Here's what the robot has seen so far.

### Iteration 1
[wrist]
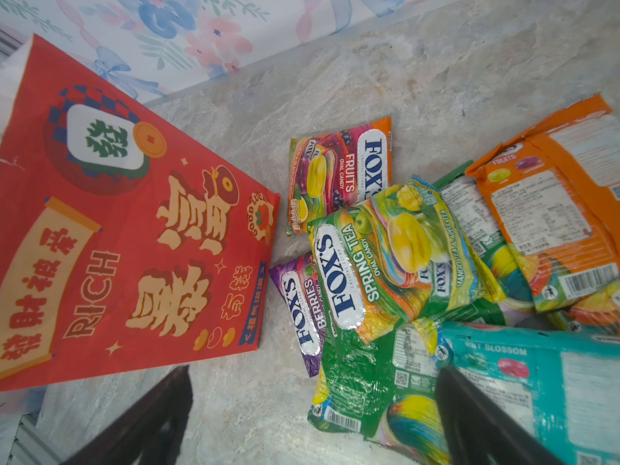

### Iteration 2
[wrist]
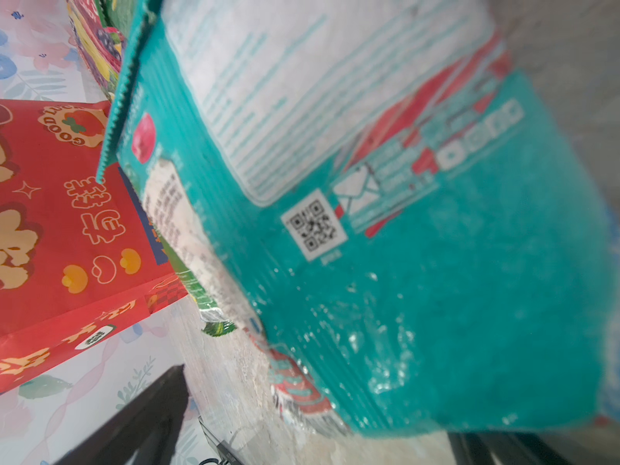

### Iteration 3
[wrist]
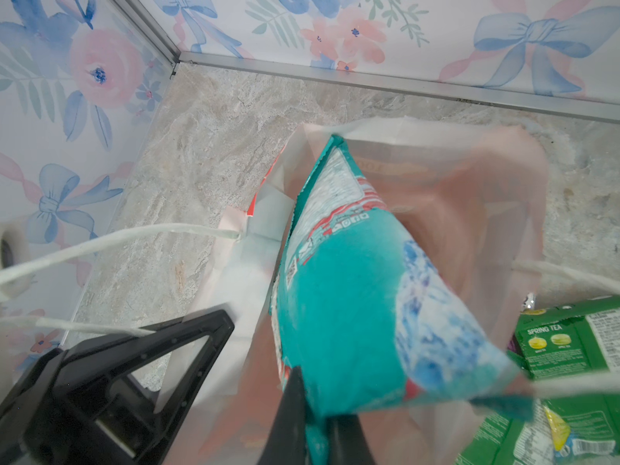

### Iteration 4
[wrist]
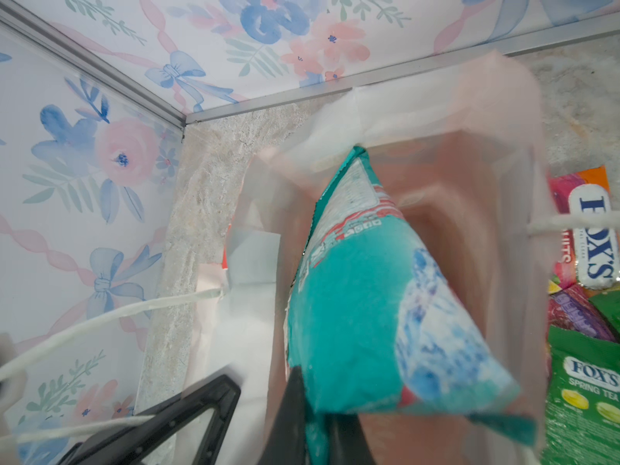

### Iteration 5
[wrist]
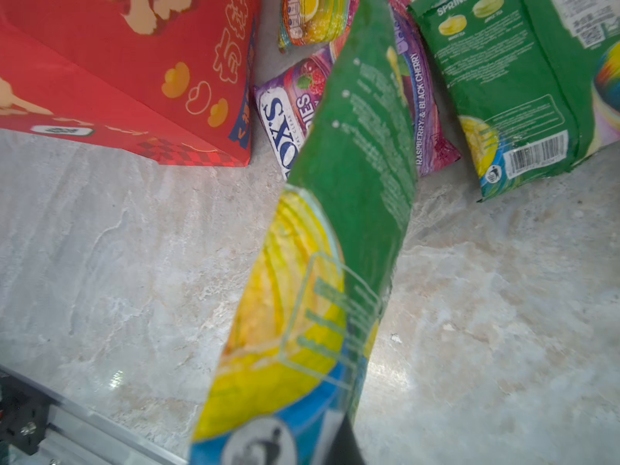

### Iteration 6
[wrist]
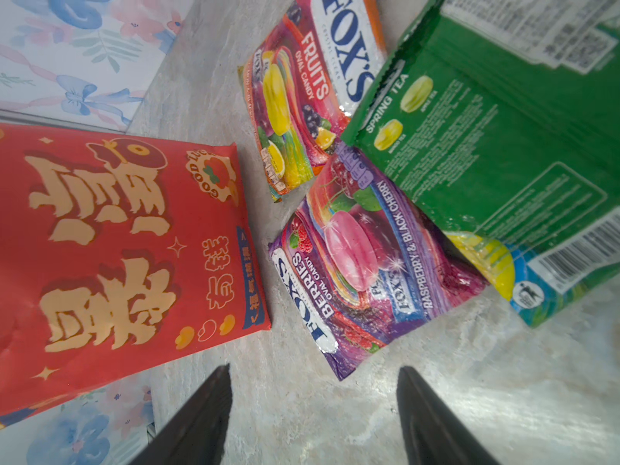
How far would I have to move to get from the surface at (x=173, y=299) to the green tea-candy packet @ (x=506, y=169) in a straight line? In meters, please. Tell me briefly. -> I get 0.228 meters.
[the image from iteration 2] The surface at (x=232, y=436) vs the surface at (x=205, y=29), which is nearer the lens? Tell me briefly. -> It looks like the surface at (x=205, y=29) is nearer.
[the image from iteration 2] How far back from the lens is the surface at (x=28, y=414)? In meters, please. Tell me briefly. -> 0.582 meters.
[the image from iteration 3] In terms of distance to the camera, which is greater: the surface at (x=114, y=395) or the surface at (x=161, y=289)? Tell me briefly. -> The surface at (x=161, y=289) is the more distant one.
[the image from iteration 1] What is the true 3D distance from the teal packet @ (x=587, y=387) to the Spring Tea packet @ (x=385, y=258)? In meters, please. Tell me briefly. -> Around 0.156 meters, point to point.
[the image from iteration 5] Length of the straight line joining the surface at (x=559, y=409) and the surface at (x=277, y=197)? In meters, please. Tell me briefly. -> approx 0.275 meters
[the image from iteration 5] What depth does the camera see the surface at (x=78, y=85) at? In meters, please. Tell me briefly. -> 0.130 meters.
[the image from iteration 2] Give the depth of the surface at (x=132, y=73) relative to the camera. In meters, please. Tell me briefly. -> Around 0.081 meters.
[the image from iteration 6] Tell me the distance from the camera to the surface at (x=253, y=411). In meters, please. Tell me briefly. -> Approximately 0.331 meters.
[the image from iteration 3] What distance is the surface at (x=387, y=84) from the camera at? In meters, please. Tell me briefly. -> Maybe 0.448 meters.
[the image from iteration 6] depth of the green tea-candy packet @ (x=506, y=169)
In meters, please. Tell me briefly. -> I'd estimate 0.118 meters.
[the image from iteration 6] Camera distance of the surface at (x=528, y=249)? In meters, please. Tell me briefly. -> 0.115 meters.
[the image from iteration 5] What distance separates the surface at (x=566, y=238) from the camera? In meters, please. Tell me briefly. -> It's 0.190 meters away.
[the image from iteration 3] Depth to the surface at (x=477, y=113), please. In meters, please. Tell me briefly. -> The depth is 0.393 meters.
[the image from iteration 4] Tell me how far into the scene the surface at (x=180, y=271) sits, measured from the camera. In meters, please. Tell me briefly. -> 0.556 meters, roughly.
